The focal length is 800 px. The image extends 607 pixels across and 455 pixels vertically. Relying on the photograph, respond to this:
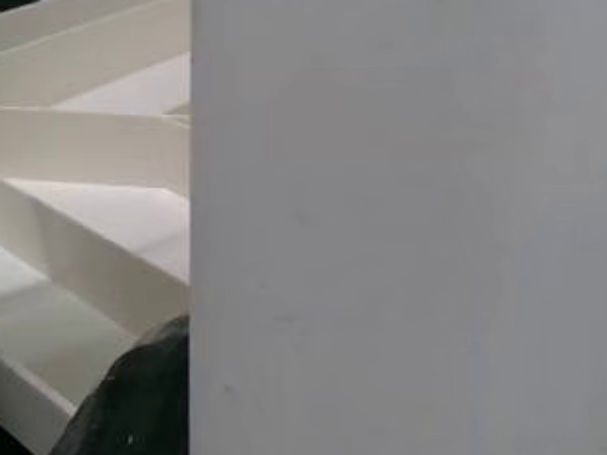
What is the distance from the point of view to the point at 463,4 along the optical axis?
0.05 metres

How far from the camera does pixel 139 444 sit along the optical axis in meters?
0.06

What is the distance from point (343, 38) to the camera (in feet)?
0.17

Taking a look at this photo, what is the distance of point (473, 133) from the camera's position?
52mm

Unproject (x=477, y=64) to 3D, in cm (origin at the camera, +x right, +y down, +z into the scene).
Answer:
(1.1, -1.1, 5.2)

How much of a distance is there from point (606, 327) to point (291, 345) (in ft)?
0.07

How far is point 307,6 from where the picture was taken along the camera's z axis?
5.4 cm

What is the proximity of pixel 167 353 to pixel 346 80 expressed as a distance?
3.1cm

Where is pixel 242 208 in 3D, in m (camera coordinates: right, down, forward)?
(-0.004, -0.001, 0.057)

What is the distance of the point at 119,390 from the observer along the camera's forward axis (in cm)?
6.7

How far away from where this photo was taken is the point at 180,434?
0.06 metres

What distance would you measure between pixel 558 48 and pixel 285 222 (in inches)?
0.84

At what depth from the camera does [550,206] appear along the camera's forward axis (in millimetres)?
53

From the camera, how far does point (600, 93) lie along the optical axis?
0.175ft

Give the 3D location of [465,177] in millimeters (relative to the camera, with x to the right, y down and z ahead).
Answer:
(11, -3, 53)

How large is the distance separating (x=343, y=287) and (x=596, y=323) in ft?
0.06
